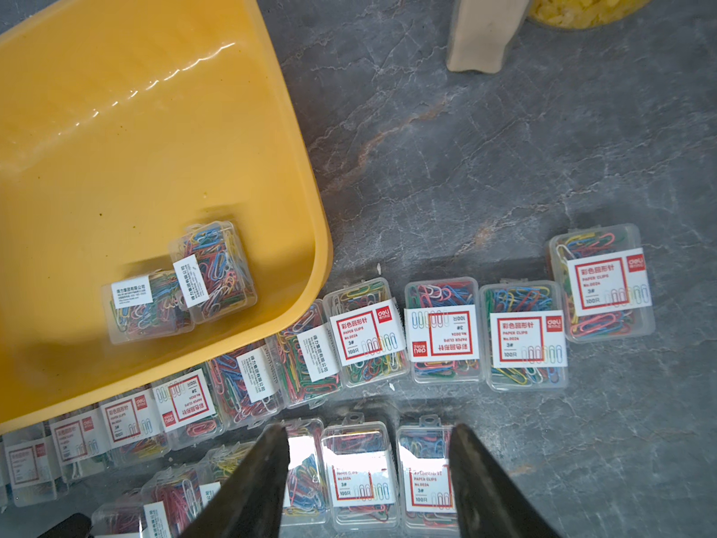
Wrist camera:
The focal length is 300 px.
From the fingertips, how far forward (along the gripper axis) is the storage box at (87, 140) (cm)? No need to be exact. about 23cm
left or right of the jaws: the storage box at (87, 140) left
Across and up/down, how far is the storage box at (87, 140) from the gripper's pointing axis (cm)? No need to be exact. left by 26cm and up by 6cm
